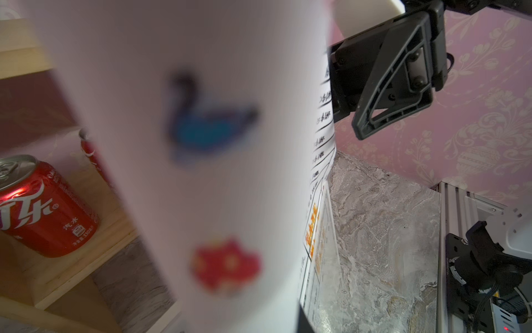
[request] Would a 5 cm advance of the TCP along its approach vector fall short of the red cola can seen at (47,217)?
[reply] yes
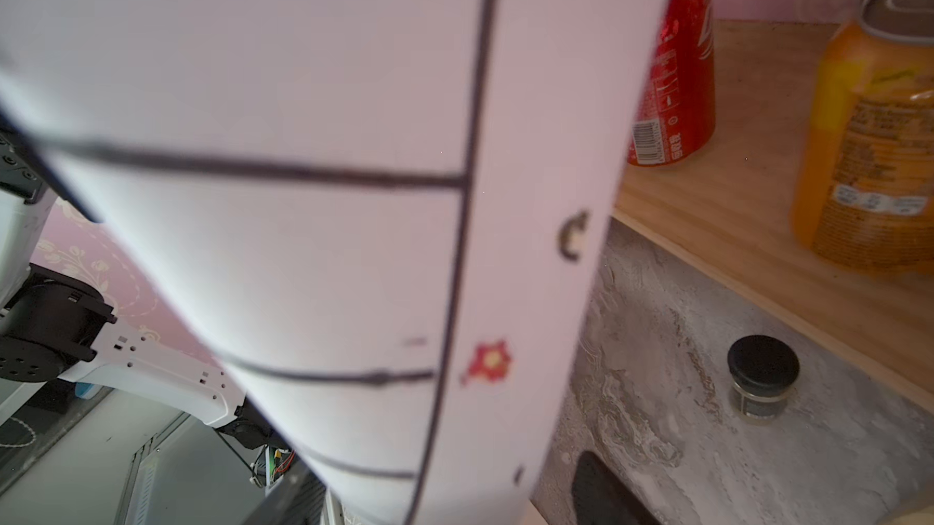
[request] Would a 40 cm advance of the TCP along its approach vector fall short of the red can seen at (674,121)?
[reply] no
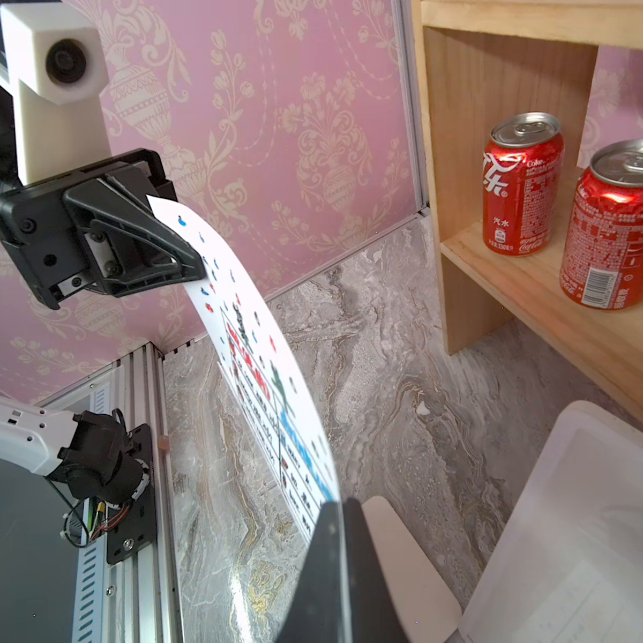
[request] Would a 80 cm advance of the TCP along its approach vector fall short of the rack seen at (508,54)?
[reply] no
